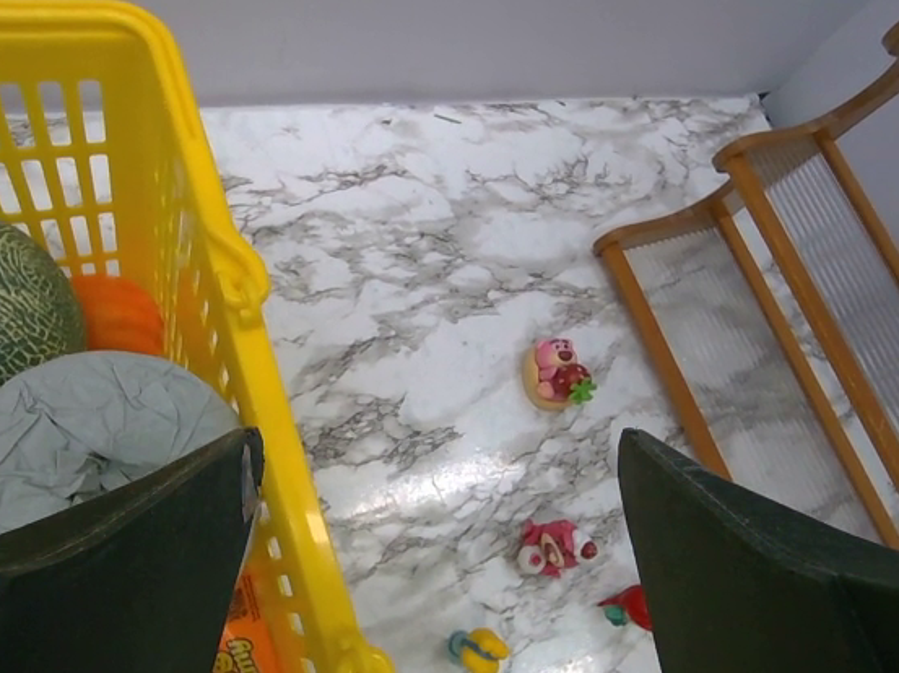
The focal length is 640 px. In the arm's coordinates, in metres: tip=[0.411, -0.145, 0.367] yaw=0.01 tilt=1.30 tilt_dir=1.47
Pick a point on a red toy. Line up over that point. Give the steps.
Red toy: at (625, 607)
Spot straight below the gripper: (284, 570)
Gap right in the image ≈ 0.259 m
Gap up in the image ≈ -0.024 m
Image right, in the arm's axes = (cos(yaw), sin(yaw)) = (cos(0.01), sin(0.01)) = (1.000, 0.010)
Image up, in the arm's axes = (-sin(yaw), cos(yaw)) = (-0.010, 1.000)
Move = gap right × image right + gap up × image up = 0.259 × (1.000, 0.010) + (-0.024) × (-0.010, 1.000) = (0.259, -0.021) m
New position = tip + move = (0.411, -0.145) + (0.259, -0.021) = (0.670, -0.166) m
Distance to move = √(0.259² + (-0.021)²) = 0.260 m
Lined up already (within 0.02 m)? 0.260 ≥ 0.02, so no
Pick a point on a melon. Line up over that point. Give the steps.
Melon: at (10, 312)
Spot straight below the gripper: (284, 570)
Gap right in the image ≈ -0.150 m
Gap up in the image ≈ 0.094 m
Image right, in the arm's axes = (cos(yaw), sin(yaw)) = (cos(0.01), sin(0.01)) = (1.000, 0.010)
Image up, in the arm's axes = (-sin(yaw), cos(yaw)) = (-0.010, 1.000)
Move = gap right × image right + gap up × image up = -0.150 × (1.000, 0.010) + 0.094 × (-0.010, 1.000) = (-0.151, 0.092) m
New position = tip + move = (0.411, -0.145) + (-0.151, 0.092) = (0.260, -0.053) m
Distance to move = √((-0.151)² + 0.092²) = 0.177 m
Lined up already (within 0.02 m)? 0.177 ≥ 0.02, so no
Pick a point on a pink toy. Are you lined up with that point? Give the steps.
Pink toy: at (555, 545)
Spot straight below the gripper: (284, 570)
Gap right in the image ≈ 0.192 m
Gap up in the image ≈ 0.019 m
Image right, in the arm's axes = (cos(yaw), sin(yaw)) = (cos(0.01), sin(0.01)) = (1.000, 0.010)
Image up, in the arm's axes = (-sin(yaw), cos(yaw)) = (-0.010, 1.000)
Move = gap right × image right + gap up × image up = 0.192 × (1.000, 0.010) + 0.019 × (-0.010, 1.000) = (0.192, 0.021) m
New position = tip + move = (0.411, -0.145) + (0.192, 0.021) = (0.603, -0.124) m
Distance to move = √(0.192² + 0.021²) = 0.193 m
Lined up (within 0.02 m)? 0.193 ≥ 0.02, so no
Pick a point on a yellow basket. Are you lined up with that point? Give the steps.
Yellow basket: at (31, 57)
Spot straight below the gripper: (284, 570)
Gap right in the image ≈ -0.150 m
Gap up in the image ≈ 0.188 m
Image right, in the arm's axes = (cos(yaw), sin(yaw)) = (cos(0.01), sin(0.01)) = (1.000, 0.010)
Image up, in the arm's axes = (-sin(yaw), cos(yaw)) = (-0.010, 1.000)
Move = gap right × image right + gap up × image up = -0.150 × (1.000, 0.010) + 0.188 × (-0.010, 1.000) = (-0.152, 0.186) m
New position = tip + move = (0.411, -0.145) + (-0.152, 0.186) = (0.259, 0.041) m
Distance to move = √((-0.152)² + 0.186²) = 0.240 m
Lined up (within 0.02 m)? 0.240 ≥ 0.02, so no
